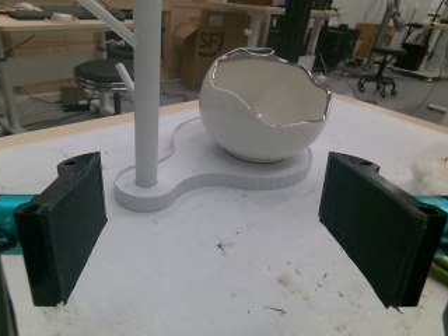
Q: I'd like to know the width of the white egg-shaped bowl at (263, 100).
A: 12.7 cm.
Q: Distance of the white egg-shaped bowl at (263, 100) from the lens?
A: 37.2 cm.
